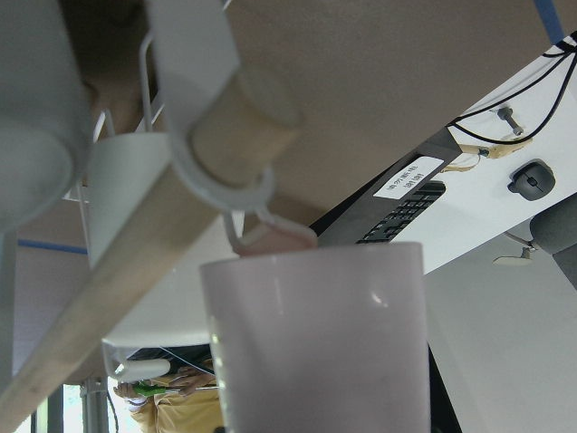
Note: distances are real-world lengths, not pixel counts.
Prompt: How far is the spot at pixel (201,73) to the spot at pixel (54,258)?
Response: I'd say 36.7 centimeters.

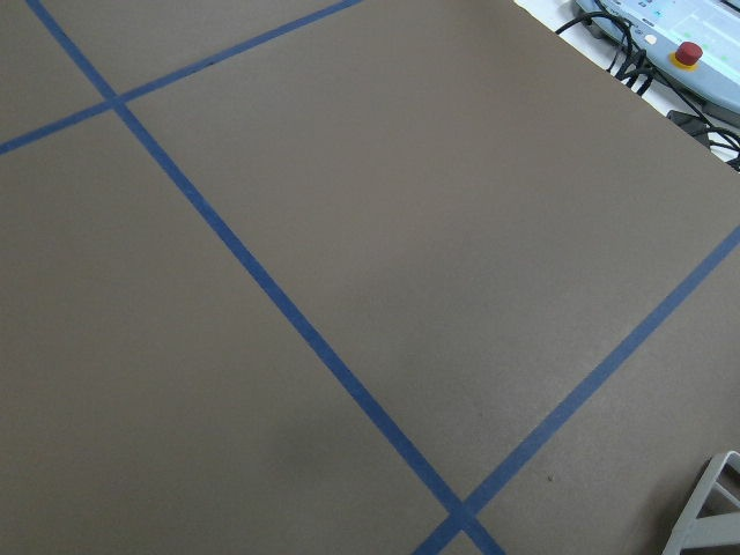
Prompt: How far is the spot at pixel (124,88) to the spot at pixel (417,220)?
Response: I'd say 26.1 centimeters.

